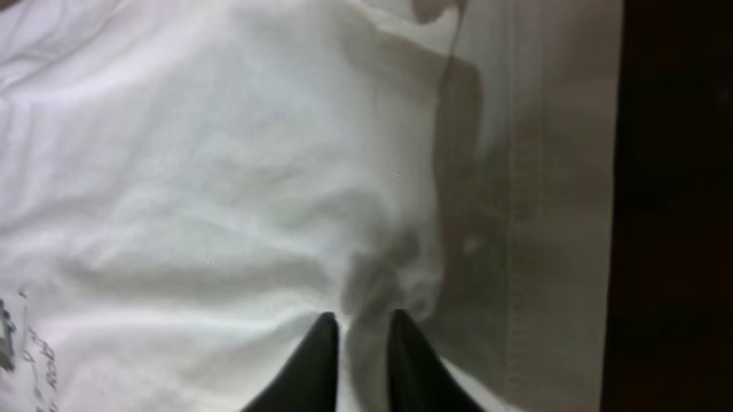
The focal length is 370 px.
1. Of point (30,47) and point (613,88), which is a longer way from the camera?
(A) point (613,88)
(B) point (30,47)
(B) point (30,47)
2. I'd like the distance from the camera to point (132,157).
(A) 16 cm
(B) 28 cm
(A) 16 cm
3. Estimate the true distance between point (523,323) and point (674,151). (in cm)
5 cm.
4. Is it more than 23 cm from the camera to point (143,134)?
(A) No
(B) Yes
(A) No
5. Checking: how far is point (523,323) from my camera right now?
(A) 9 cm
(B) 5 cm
(A) 9 cm
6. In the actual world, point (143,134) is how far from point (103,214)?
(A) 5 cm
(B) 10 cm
(A) 5 cm
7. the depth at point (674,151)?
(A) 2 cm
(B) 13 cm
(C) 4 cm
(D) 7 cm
(D) 7 cm
